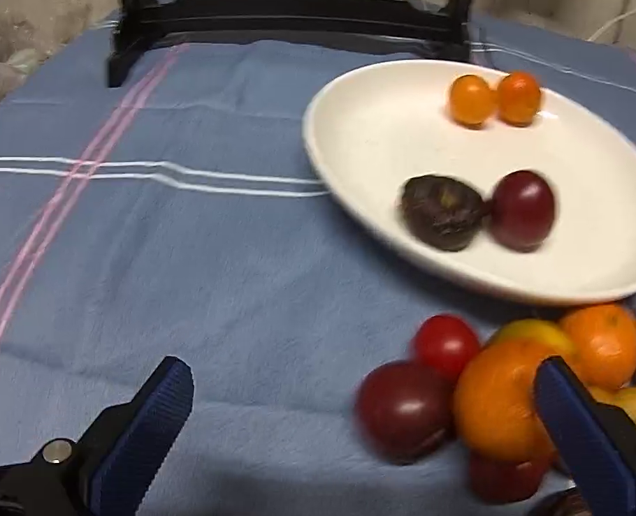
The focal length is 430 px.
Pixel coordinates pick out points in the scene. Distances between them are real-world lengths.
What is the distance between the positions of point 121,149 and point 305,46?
23.3 centimetres

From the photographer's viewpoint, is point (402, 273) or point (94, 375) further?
point (402, 273)

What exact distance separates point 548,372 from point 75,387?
185 millimetres

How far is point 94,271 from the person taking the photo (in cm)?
20.9

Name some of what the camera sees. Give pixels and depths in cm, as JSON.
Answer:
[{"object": "red plum", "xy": [524, 211], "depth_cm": 20.2}, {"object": "dark wrinkled fruit", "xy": [442, 212], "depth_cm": 20.8}, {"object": "black stand", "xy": [299, 15], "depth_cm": 38.6}, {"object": "white plate", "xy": [613, 267], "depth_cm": 21.2}]

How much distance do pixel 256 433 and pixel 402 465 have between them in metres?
0.059

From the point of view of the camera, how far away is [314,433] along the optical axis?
0.162 metres

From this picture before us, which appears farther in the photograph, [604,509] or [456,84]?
[456,84]

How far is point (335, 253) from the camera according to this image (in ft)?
0.742

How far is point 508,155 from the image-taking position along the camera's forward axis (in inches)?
11.49

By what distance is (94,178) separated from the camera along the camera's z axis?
258 mm

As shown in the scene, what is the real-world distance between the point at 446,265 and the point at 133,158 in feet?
0.723

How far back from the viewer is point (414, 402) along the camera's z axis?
0.138 m

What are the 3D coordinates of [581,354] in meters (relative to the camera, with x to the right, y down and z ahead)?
(0.113, 0.043, 0.158)

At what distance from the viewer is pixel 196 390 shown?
0.172 metres

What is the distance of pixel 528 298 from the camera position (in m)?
0.169

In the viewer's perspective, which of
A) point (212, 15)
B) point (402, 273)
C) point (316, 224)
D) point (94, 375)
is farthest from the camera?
point (212, 15)

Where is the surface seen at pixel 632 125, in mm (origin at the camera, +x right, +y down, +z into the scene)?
(347, -148, 368)
